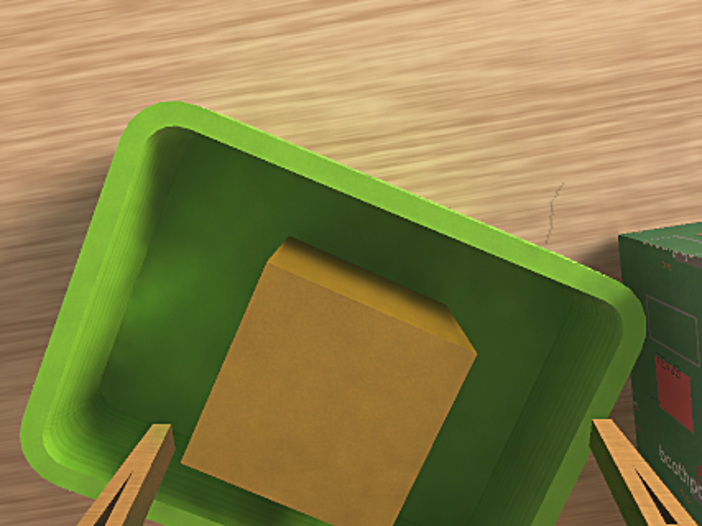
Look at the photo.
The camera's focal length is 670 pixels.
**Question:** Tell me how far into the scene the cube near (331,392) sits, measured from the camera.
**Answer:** Depth: 17cm.

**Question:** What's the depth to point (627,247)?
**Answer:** Roughly 21cm from the viewpoint.

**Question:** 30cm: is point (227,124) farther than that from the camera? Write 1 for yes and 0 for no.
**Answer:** 0

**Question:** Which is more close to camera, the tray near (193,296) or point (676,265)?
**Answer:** Point (676,265) is closer to the camera.

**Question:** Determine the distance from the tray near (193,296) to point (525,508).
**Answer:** Roughly 12cm.

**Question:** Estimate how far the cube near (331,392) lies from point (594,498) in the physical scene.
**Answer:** Around 13cm, point to point.

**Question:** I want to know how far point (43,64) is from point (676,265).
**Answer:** roughly 20cm

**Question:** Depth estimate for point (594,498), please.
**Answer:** The depth is 23cm.

